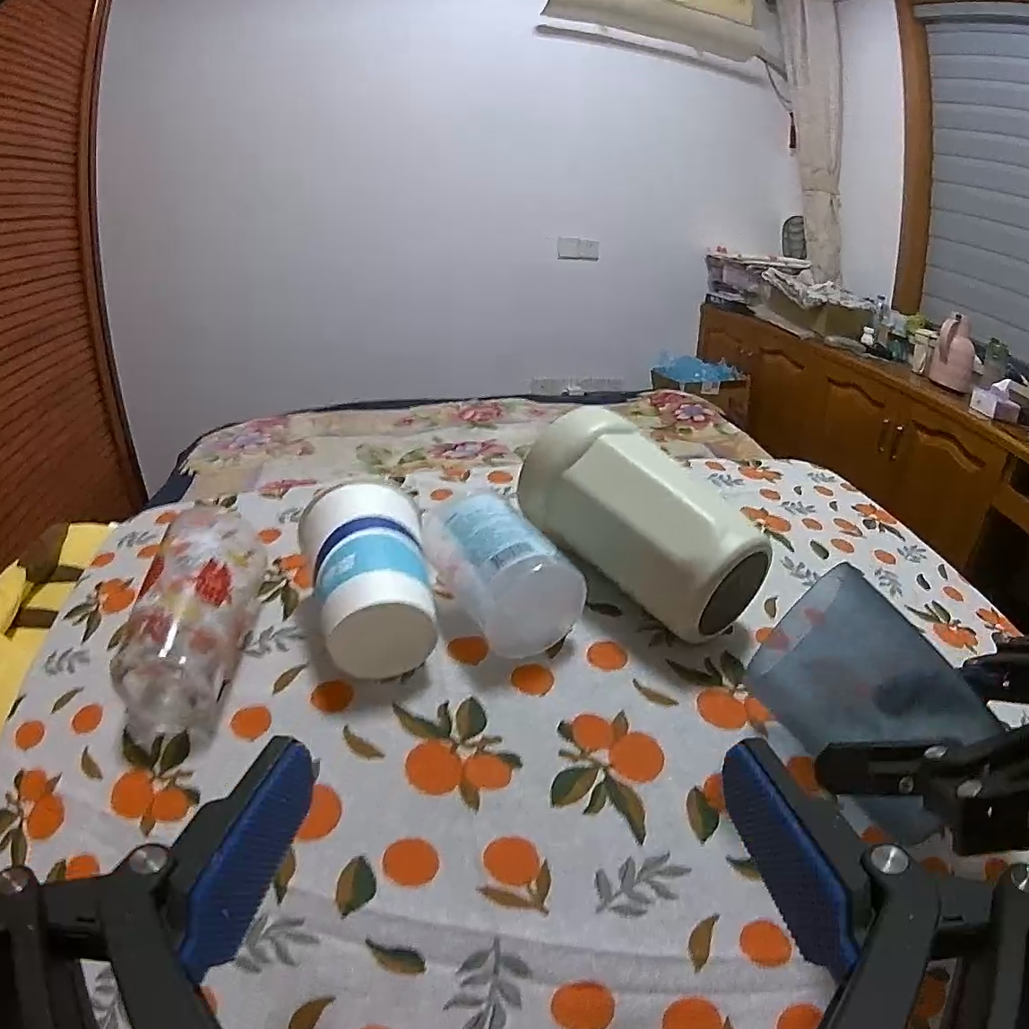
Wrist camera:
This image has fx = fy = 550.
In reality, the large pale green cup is 7.3 cm wide.
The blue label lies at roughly 26.8 cm from the camera.
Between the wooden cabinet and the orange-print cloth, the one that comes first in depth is the orange-print cloth.
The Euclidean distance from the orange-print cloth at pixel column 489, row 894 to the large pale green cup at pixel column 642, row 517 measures 18.6 cm.
